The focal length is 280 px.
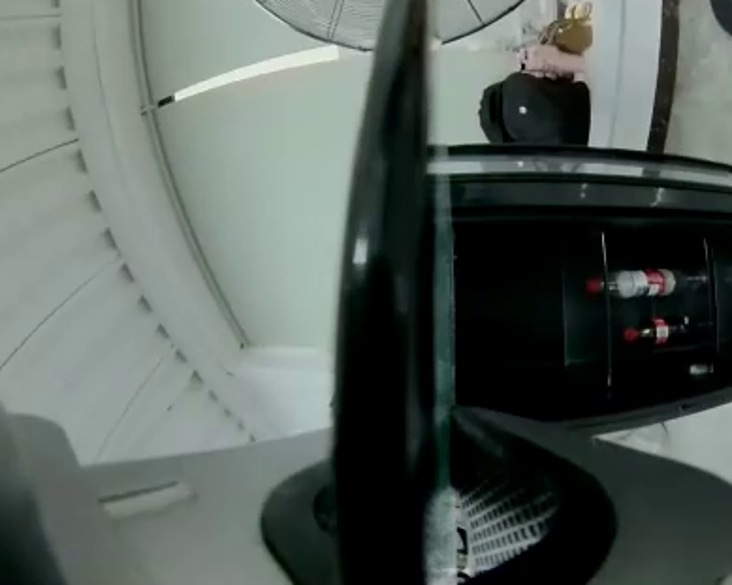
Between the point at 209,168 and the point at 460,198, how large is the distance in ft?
5.364

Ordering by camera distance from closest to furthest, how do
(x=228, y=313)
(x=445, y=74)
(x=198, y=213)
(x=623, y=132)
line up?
(x=623, y=132) < (x=445, y=74) < (x=198, y=213) < (x=228, y=313)

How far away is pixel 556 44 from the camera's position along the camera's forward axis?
0.658 m

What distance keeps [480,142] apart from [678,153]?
89.5 cm

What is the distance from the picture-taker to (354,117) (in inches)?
46.64

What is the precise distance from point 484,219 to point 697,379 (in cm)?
55.3

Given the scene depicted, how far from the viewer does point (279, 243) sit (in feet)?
5.534

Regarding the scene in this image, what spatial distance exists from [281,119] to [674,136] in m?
1.784

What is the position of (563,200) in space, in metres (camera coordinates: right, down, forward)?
(0.268, -0.129, 0.314)

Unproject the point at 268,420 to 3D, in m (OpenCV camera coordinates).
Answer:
(-0.965, 1.203, 2.663)

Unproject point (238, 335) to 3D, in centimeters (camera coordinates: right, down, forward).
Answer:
(-102.1, 34.4, 227.8)

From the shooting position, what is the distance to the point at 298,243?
65.09 inches

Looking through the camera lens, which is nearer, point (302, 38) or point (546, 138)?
point (546, 138)

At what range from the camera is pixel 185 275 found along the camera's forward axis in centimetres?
184.7

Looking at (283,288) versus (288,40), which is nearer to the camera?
(288,40)

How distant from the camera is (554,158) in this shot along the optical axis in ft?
1.802

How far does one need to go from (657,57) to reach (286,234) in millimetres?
1969

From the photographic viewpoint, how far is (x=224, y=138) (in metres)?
1.385

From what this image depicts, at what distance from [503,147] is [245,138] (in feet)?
4.305

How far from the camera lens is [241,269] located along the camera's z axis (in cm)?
188.0

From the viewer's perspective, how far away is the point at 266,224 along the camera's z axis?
163.2 cm

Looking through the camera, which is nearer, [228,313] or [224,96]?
[224,96]

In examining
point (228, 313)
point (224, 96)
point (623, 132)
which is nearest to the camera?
point (623, 132)
